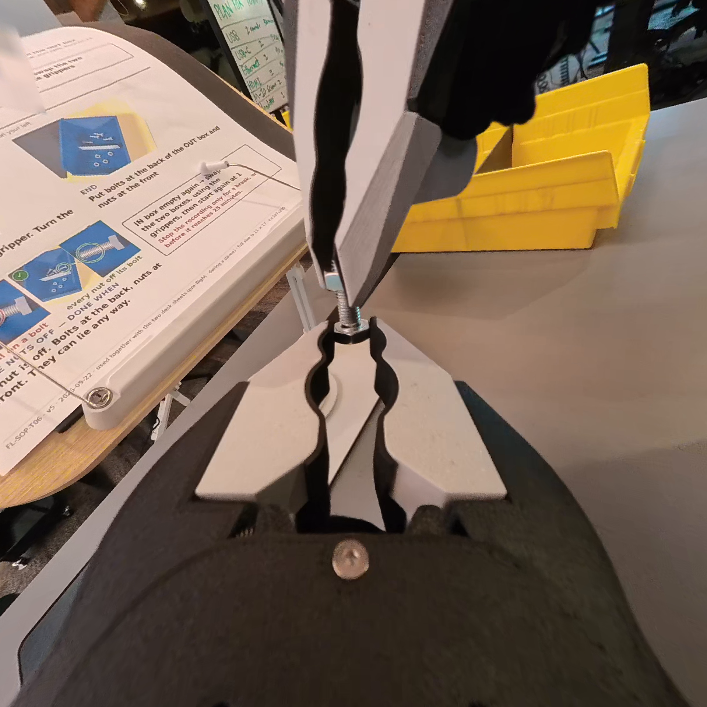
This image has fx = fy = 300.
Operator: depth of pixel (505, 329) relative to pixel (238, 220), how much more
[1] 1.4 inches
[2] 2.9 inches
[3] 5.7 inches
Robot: [2]
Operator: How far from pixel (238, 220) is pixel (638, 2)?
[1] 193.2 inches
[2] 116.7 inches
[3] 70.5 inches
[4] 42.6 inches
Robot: [3]
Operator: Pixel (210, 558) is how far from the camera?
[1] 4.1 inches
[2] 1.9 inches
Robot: [2]
